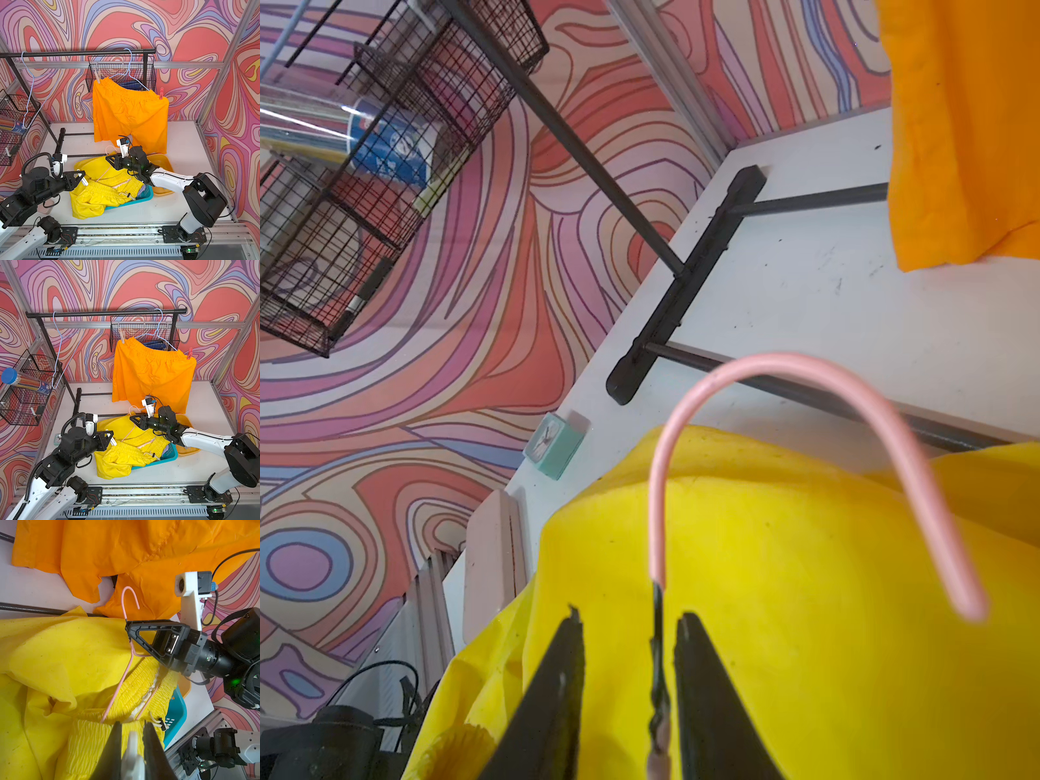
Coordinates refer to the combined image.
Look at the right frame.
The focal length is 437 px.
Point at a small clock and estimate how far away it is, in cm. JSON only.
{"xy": [553, 439], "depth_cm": 51.7}
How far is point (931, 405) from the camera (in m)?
0.27
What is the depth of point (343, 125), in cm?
38.4
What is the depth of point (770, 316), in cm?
40.7
